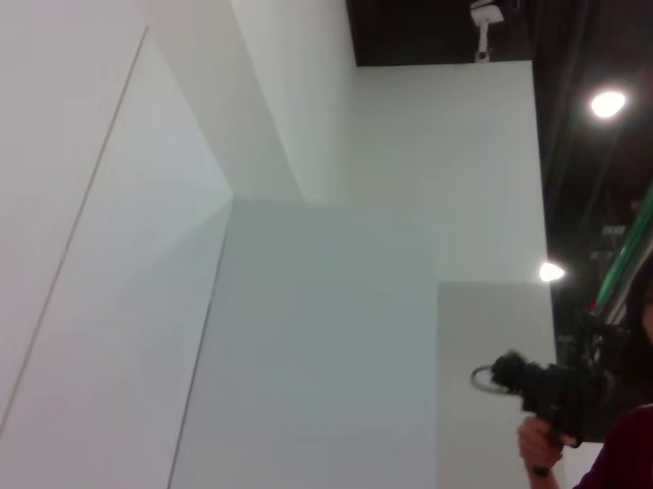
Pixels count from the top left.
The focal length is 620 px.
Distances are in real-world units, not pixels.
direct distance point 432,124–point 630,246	2.27 metres
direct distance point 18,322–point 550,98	3.61 metres
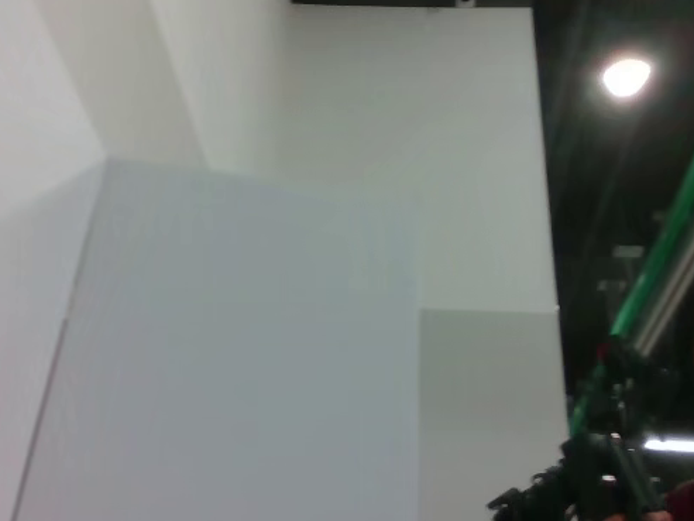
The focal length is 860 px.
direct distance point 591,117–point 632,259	1.23 metres
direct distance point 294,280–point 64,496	0.33 metres
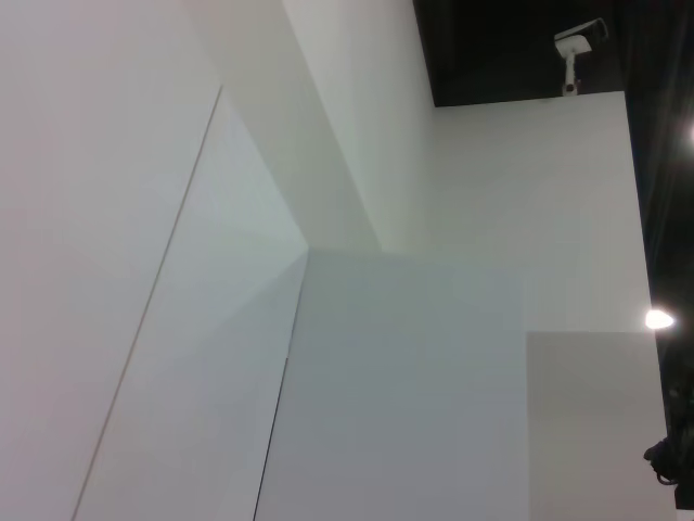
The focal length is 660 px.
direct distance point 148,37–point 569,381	1.65 metres
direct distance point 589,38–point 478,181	0.67 metres
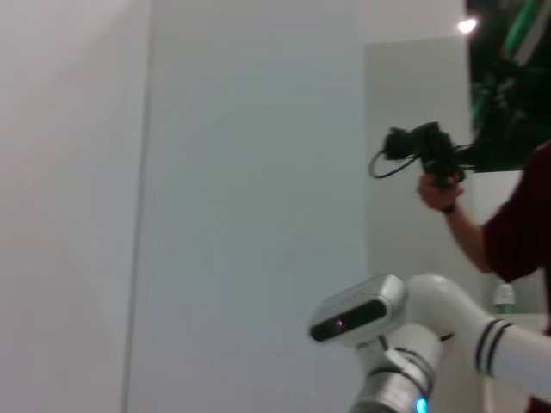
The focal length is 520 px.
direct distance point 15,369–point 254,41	0.66 metres
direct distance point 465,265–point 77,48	1.43 metres
